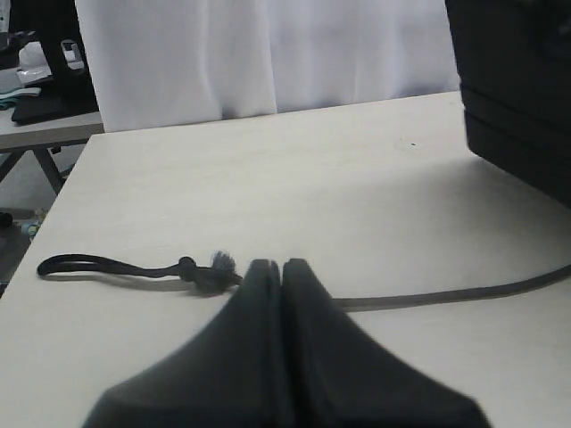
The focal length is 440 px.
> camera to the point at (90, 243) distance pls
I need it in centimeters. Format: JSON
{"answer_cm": 45.7}
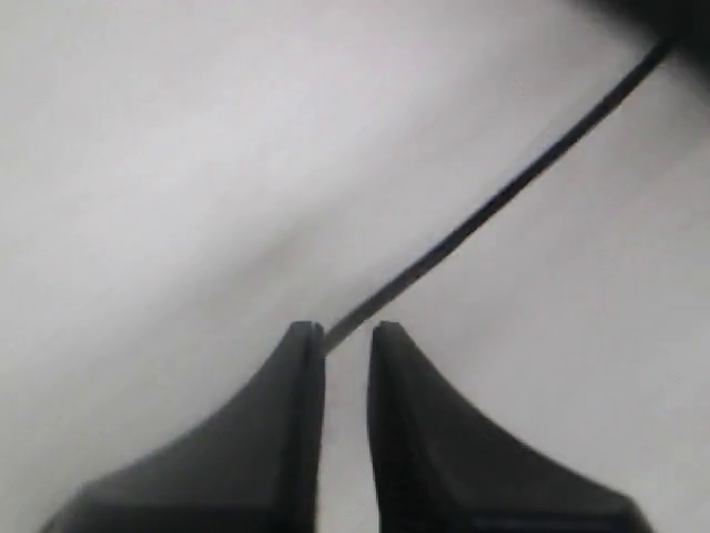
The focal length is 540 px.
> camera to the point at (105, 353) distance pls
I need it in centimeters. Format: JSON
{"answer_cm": 25.4}
